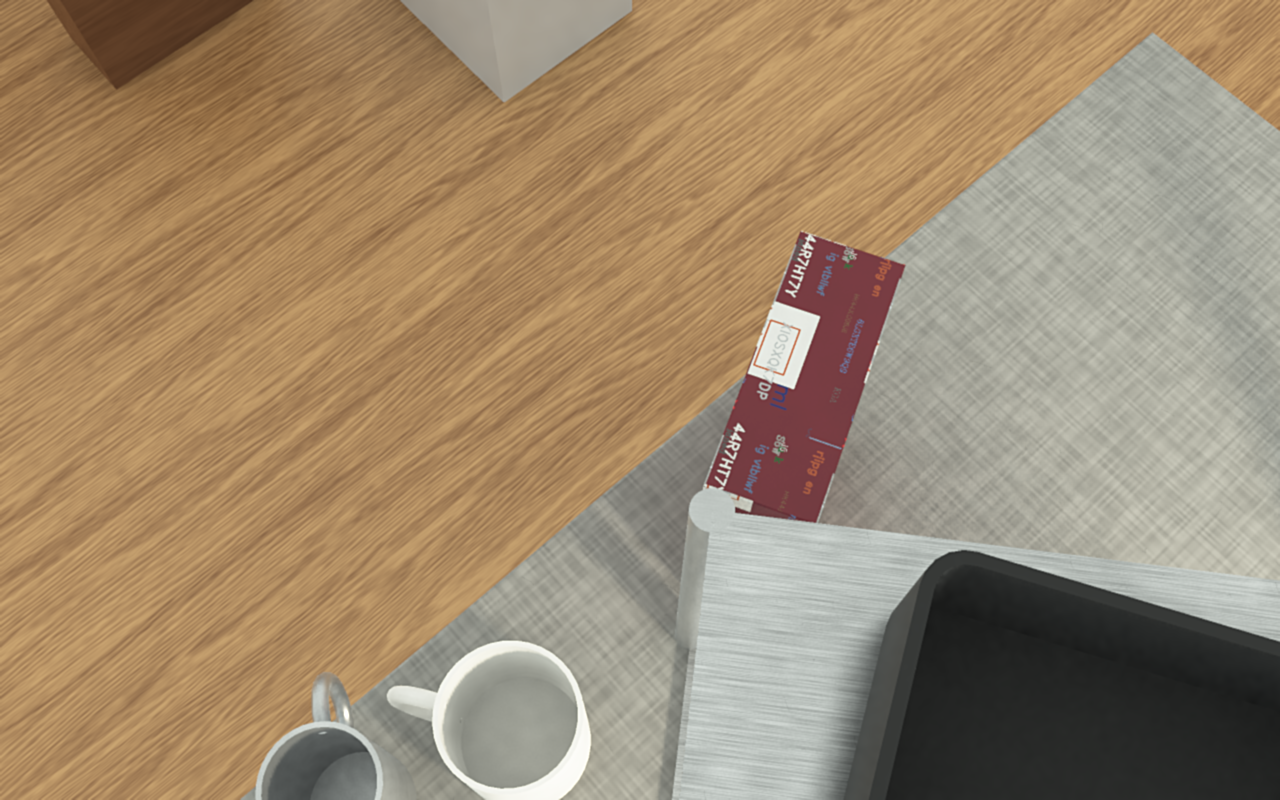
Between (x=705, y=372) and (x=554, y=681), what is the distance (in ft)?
3.364

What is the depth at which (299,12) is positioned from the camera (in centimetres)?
203.0

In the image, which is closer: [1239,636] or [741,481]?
[1239,636]

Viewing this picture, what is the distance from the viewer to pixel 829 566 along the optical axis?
0.574 metres

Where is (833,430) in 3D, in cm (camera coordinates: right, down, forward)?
(9.9, 1.6, 64.9)

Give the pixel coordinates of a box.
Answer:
[805, 380]

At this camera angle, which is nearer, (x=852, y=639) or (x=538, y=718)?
(x=852, y=639)

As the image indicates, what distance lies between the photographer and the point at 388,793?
703 mm

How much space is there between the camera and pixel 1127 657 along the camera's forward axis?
21.38 inches

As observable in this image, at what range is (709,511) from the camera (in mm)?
584

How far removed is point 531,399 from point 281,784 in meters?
1.074

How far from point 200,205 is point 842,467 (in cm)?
133.4

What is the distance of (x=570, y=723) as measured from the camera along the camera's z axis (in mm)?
805

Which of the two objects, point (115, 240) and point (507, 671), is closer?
point (507, 671)

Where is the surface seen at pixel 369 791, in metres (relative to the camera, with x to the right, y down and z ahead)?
(-0.168, 0.243, 0.789)

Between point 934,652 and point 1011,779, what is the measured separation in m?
0.060

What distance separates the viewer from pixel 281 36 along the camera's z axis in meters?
2.012

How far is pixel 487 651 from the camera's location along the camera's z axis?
726 mm
